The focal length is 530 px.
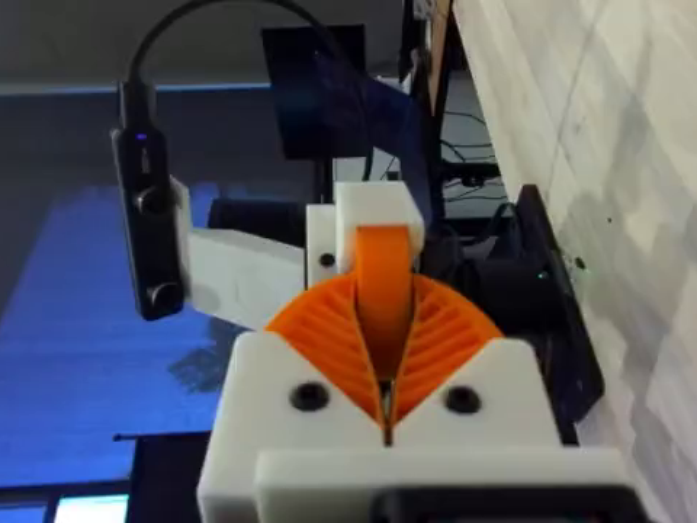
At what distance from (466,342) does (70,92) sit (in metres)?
4.13

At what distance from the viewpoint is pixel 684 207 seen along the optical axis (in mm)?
264

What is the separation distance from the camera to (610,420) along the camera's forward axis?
0.35 m

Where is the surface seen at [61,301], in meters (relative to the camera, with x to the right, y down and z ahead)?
(-1.499, 0.209, 2.860)

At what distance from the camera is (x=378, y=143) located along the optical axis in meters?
1.14

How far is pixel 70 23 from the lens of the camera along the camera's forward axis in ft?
10.60

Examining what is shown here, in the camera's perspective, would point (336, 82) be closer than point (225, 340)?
Yes

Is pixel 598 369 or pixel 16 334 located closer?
pixel 598 369

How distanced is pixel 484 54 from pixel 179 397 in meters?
2.40

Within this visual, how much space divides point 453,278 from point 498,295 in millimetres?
50

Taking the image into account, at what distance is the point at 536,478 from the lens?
0.10 metres

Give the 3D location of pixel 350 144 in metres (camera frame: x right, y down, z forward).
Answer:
(0.011, -0.498, 2.252)

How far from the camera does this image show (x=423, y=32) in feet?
4.85

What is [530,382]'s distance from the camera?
14.1 centimetres

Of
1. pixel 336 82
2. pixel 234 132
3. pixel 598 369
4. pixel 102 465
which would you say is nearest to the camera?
pixel 598 369

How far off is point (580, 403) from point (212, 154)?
3.26 m

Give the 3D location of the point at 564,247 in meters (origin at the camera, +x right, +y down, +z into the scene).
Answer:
(0.172, -0.011, 0.416)

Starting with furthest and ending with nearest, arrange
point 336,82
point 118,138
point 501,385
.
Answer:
point 336,82, point 118,138, point 501,385

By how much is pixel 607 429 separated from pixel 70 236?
3.22 metres

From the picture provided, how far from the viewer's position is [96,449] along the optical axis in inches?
99.24

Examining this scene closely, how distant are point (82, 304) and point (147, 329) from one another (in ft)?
1.27

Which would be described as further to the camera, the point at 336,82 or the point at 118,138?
the point at 336,82

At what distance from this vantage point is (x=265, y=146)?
11.216 ft
